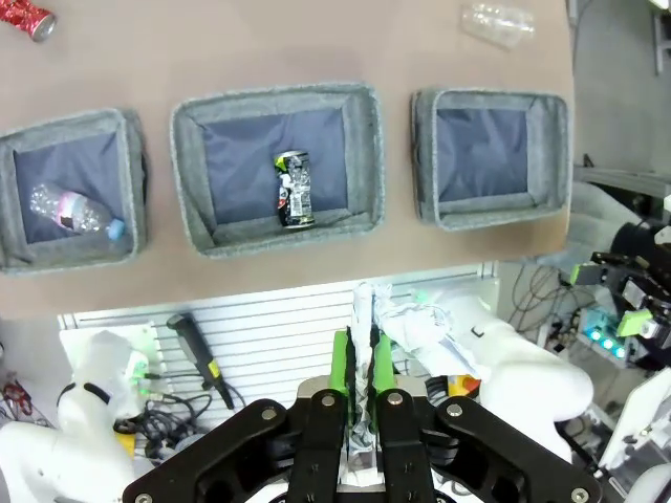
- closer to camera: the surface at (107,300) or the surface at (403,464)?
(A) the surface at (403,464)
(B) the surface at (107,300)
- (A) the surface at (403,464)
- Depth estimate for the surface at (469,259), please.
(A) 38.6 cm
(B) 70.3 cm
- (B) 70.3 cm
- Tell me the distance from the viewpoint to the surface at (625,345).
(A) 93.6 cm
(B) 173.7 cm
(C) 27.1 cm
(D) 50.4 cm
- (B) 173.7 cm
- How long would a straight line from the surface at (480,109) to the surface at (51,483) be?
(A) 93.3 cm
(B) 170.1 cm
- (A) 93.3 cm
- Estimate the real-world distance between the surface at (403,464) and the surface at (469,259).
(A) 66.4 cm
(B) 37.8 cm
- (A) 66.4 cm
